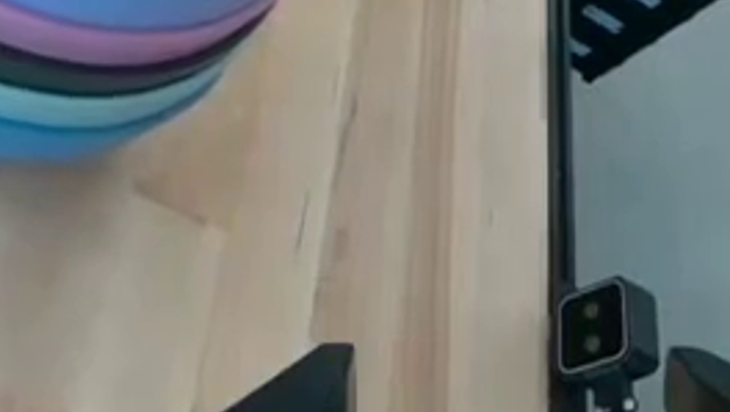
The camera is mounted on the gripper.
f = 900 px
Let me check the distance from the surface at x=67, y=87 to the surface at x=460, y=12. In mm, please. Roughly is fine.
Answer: 324 mm
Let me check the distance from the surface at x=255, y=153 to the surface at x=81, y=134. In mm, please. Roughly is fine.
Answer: 133 mm
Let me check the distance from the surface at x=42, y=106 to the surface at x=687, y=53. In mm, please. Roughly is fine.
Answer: 2382 mm
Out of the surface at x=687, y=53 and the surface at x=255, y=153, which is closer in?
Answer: The surface at x=255, y=153
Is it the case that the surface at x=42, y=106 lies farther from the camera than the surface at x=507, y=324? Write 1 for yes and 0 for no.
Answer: 0
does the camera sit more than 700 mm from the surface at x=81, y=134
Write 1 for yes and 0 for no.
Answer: 0
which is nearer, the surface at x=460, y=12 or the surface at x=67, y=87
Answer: The surface at x=67, y=87
